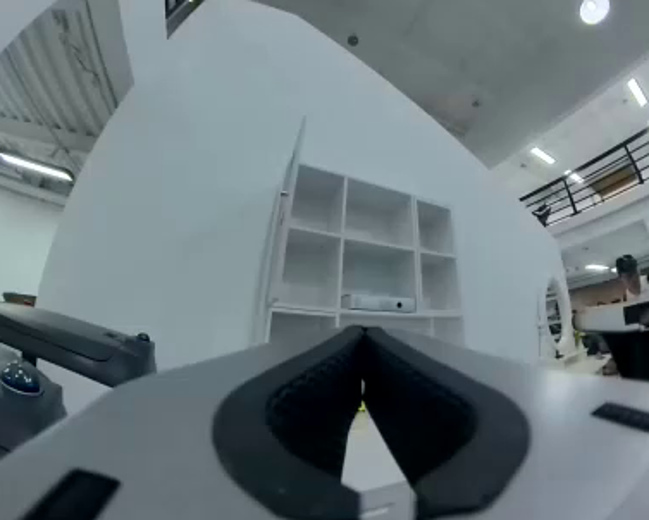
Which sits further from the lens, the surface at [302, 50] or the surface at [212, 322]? The surface at [302, 50]
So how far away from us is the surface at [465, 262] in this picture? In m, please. 1.72 meters
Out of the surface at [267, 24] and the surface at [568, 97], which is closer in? The surface at [267, 24]
